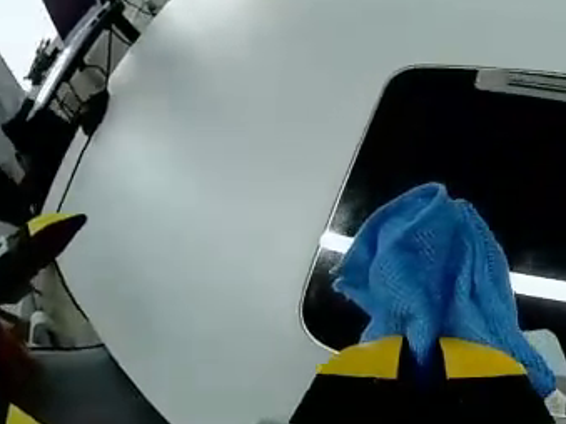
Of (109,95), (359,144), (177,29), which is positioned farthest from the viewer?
(109,95)

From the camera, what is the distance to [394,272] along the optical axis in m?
0.112

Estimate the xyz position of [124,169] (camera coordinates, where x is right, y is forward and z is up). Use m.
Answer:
(-0.191, 0.382, 0.044)

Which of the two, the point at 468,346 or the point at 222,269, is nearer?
the point at 468,346

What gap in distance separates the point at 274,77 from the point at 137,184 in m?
0.177

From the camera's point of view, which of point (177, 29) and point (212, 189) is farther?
point (177, 29)

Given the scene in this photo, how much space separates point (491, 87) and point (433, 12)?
0.099 metres

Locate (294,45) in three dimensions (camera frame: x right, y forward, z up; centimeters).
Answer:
(0.3, 28.4, 14.3)

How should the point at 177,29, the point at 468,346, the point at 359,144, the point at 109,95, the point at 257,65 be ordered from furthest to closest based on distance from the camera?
the point at 109,95 → the point at 177,29 → the point at 257,65 → the point at 359,144 → the point at 468,346

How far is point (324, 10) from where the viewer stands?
288 millimetres

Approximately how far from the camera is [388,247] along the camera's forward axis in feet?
0.384

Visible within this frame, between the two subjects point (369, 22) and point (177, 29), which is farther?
point (177, 29)

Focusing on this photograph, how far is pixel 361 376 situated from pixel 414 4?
0.264 meters

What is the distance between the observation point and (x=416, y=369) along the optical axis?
91 millimetres

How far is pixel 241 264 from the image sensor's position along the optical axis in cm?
21.4

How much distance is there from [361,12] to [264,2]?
170 mm

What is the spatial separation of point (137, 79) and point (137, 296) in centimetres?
39.3

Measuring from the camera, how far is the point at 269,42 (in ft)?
1.023

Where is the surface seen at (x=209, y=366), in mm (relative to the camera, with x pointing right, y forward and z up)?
(-51, 200, -93)

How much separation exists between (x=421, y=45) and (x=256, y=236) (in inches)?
6.46

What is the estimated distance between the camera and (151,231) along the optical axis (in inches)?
11.47

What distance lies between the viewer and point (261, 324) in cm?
18.9

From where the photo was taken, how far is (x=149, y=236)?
0.289 m
